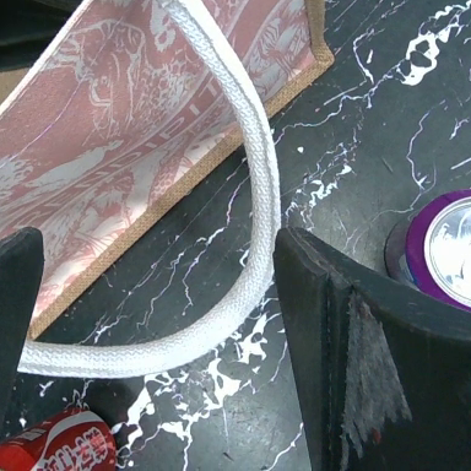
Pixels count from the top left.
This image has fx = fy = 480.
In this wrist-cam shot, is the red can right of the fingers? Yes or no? no
